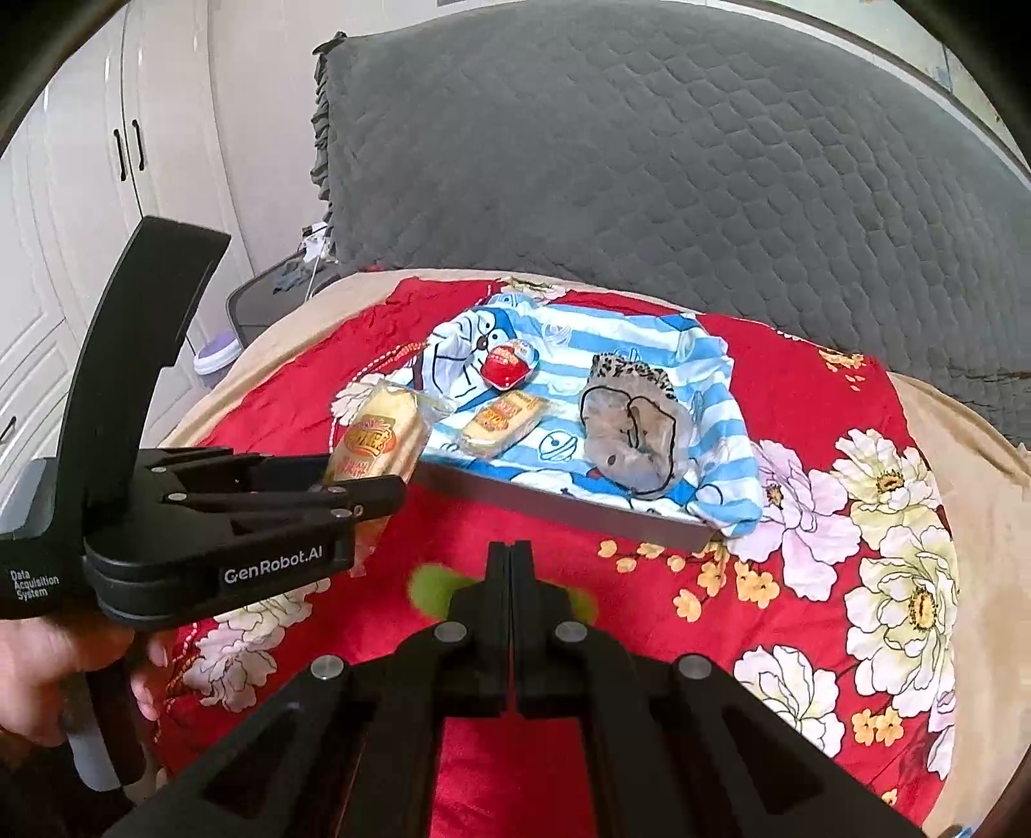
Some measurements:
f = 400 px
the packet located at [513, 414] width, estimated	0.044 m
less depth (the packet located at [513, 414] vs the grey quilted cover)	the packet
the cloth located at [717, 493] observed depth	0.253 m
